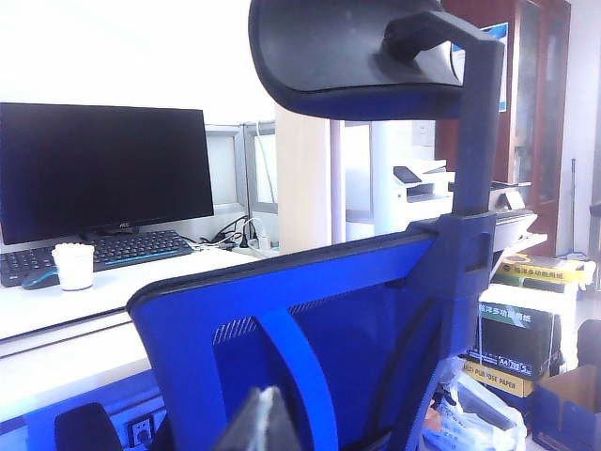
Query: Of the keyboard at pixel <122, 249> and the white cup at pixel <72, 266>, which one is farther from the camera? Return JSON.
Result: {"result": "keyboard"}
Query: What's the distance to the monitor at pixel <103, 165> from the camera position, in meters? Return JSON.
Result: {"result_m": 1.128}
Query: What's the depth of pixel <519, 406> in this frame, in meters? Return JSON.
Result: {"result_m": 1.469}
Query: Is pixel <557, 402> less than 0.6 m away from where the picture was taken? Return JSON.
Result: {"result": false}
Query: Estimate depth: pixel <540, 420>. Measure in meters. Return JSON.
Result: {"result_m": 1.455}
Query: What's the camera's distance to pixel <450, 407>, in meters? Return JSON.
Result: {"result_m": 1.453}
